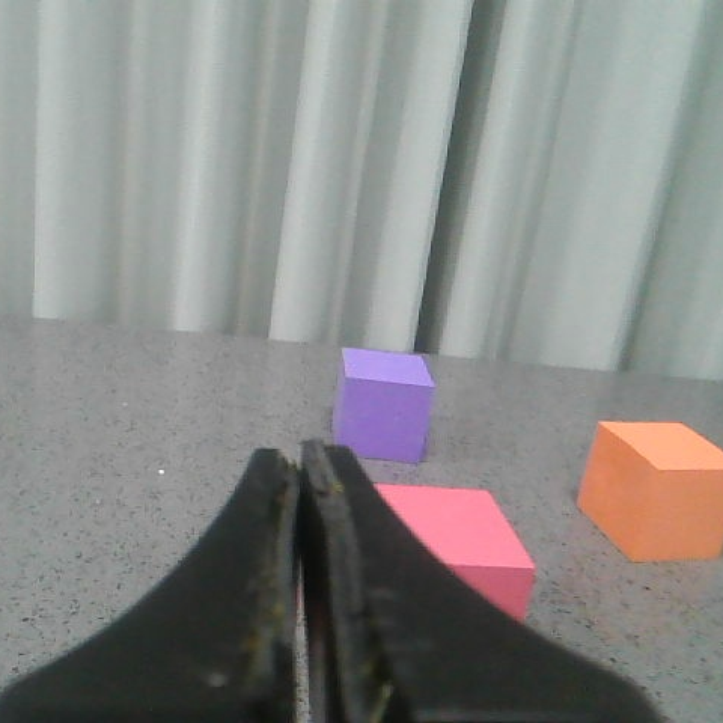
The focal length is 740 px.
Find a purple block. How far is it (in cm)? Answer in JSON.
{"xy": [386, 401], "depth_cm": 49.9}
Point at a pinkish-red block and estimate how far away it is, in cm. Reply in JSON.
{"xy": [463, 533], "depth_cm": 32.6}
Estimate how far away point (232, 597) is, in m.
0.07
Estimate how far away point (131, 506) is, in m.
0.43
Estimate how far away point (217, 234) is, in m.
0.72
